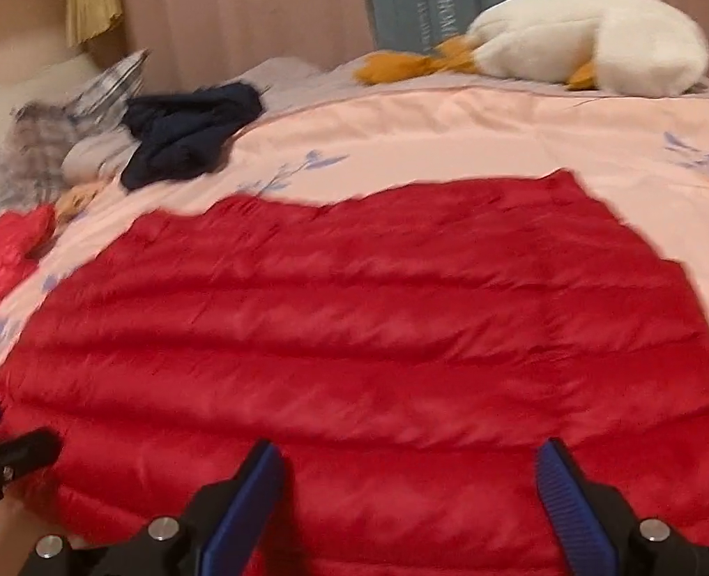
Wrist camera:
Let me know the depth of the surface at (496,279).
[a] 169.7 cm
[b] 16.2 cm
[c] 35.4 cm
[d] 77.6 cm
b
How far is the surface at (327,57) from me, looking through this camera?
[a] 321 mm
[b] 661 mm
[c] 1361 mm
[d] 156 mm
c
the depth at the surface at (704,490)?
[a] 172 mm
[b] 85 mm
b
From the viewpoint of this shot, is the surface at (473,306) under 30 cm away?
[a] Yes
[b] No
a
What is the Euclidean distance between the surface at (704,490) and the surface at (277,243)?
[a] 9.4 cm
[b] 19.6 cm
b
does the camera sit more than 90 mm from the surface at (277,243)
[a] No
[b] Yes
b
